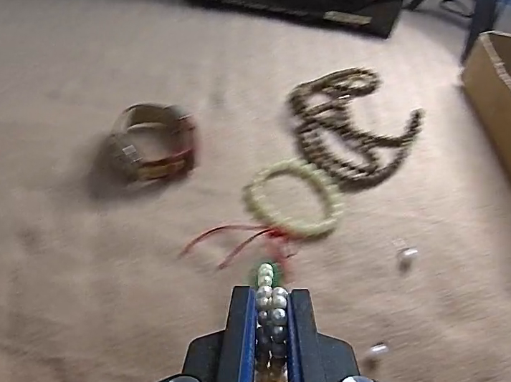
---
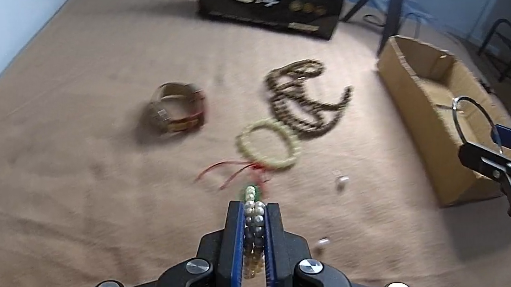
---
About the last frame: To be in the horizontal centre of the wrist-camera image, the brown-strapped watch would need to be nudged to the right.
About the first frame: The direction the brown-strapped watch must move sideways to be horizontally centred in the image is right.
